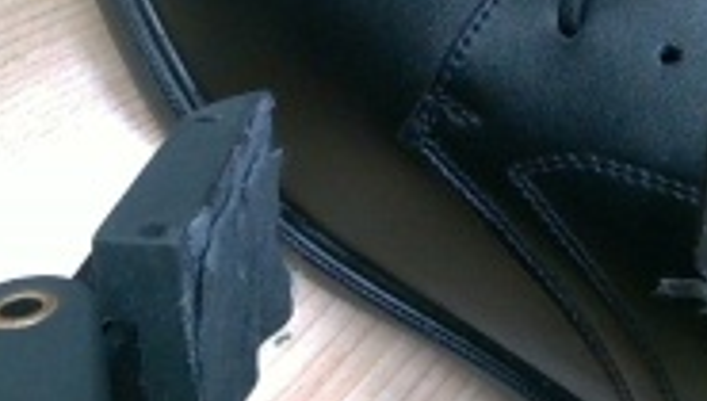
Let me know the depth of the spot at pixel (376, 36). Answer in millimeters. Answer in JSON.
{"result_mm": 149}
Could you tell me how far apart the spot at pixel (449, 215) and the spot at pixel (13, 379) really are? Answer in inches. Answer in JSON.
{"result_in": 3.8}
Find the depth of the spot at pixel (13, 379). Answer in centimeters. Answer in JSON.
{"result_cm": 6.4}
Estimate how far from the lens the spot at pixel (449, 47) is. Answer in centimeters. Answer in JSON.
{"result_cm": 14.2}
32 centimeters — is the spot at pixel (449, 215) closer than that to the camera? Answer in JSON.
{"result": true}
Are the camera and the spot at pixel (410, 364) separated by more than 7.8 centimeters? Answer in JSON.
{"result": true}
